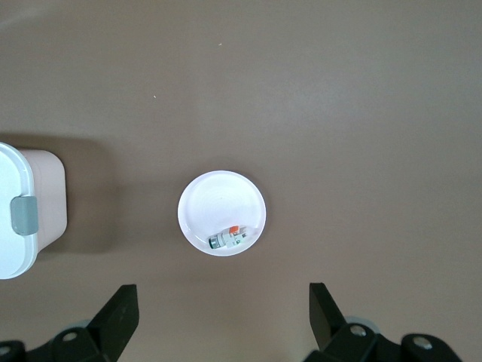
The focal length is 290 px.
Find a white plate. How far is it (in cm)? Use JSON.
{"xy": [218, 195], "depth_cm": 60.9}
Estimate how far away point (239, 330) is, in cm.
67.5
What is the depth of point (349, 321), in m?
0.663
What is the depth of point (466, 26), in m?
0.553
